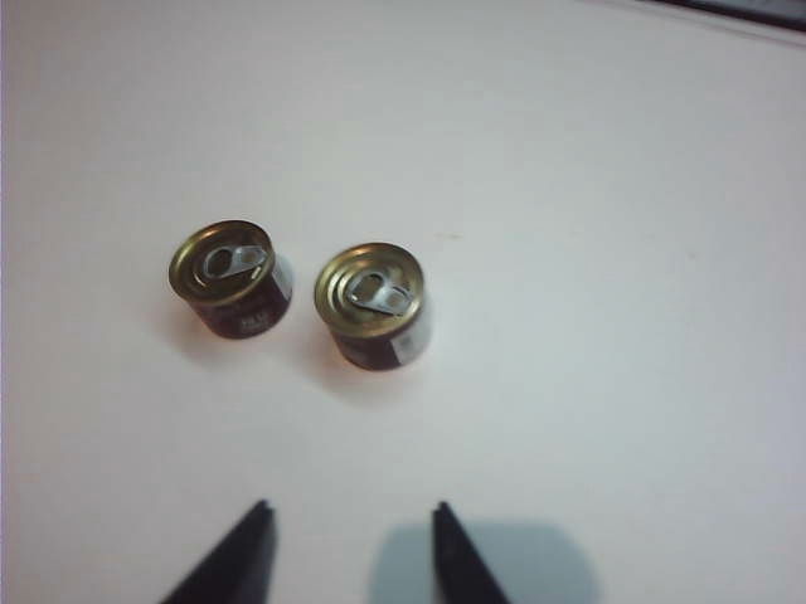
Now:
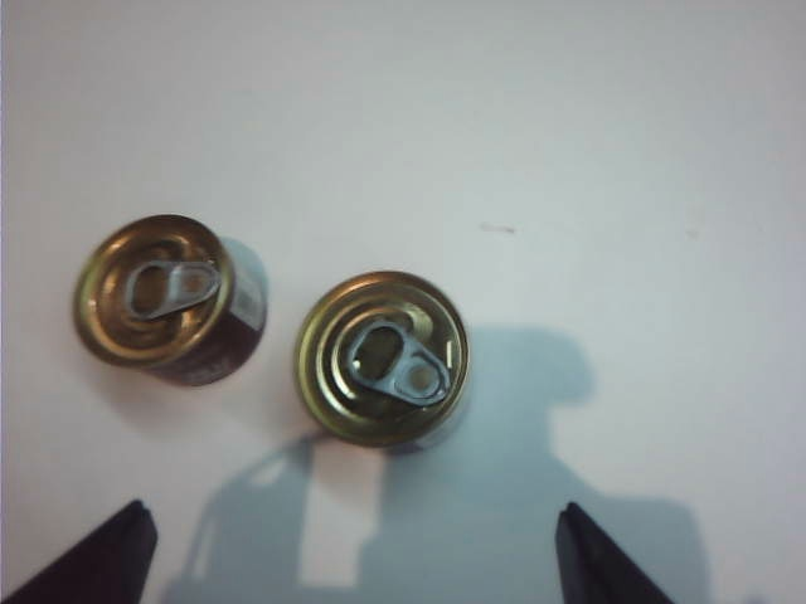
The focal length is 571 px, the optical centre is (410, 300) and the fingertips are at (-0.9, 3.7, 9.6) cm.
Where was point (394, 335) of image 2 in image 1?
[379, 278]
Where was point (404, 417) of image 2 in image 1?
[382, 322]
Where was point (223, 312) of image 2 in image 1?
[267, 274]
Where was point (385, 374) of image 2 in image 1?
[372, 298]
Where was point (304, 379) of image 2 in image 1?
[320, 302]
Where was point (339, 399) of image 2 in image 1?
[342, 312]
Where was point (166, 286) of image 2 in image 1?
[231, 260]
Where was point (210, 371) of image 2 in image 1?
[255, 322]
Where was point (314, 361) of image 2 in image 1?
[327, 291]
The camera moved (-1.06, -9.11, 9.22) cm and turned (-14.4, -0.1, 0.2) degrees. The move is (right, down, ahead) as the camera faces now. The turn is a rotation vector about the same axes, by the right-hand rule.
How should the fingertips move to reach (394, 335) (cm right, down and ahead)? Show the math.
In image 1: (379, 278)
Lens distortion: small
Corrected for the turn = (379, 278) rotated by (14.4, 0.1, -0.2) degrees = (378, 130)
Parallax in y = 130 − 335 = -205 px
Pixels from centre = 130 − 300 = -170 px
Depth = (focal length × move down − pixels from centre × move ahead) / parallax = (571 × (-9.11) − (-170) × 9.22) / (-205) = (-5201.81 − (-1567.4)) / (-205) = -3634.41 / (-205) = 17.7 cm
Right of the camera = (x − centre x) × depth / focal length = (394 − 410) × 17.7 / 571 = -0.5 cm
Down from the camera = (y − centre y) × depth / focal length = (335 − 300) × 17.7 / 571 = 1.1 cm
Offset = (right, down, depth) − fingertips = (-0.5, 1.1, 17.7) − (-0.9, 3.7, 9.6) = (0.4, -2.6, 8.1) cm
Is that point where the fingertips would close? no
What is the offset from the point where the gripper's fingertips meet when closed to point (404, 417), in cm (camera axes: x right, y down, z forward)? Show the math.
In image 1: (382, 322)
Lens distortion: small
Corrected for the turn = (382, 322) rotated by (14.4, 0.1, -0.2) degrees = (382, 177)
Parallax in y = 177 − 417 = -240 px
Pixels from centre = 177 − 300 = -123 px
Depth = (focal length × move down − pixels from centre × move ahead) / parallax = (571 × (-9.11) − (-123) × 9.22) / (-240) = (-5201.81 − (-1134.06)) / (-240) = -4067.75 / (-240) = 16.9 cm
Right of the camera = (x − centre x) × depth / focal length = (404 − 410) × 16.9 / 571 = -0.2 cm
Down from the camera = (y − centre y) × depth / focal length = (417 − 300) × 16.9 / 571 = 3.5 cm
Offset = (right, down, depth) − fingertips = (-0.2, 3.5, 16.9) − (-0.9, 3.7, 9.6) = (0.7, -0.2, 7.3) cm
Is that point where the fingertips would close? no
